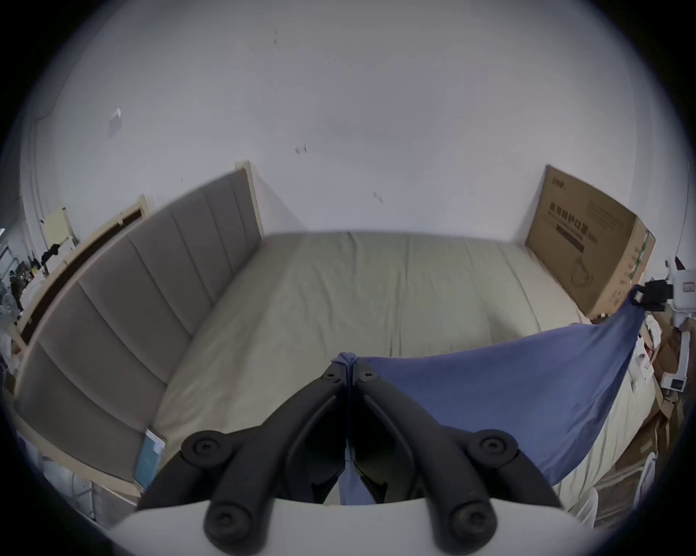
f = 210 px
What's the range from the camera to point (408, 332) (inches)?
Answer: 20.0 in
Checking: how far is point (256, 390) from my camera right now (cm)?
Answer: 38.6 cm
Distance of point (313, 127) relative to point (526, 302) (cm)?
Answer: 106.8 cm
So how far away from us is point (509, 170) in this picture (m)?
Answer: 0.705 m
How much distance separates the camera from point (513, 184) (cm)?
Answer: 74.1 cm
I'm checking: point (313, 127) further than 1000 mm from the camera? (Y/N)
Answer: N
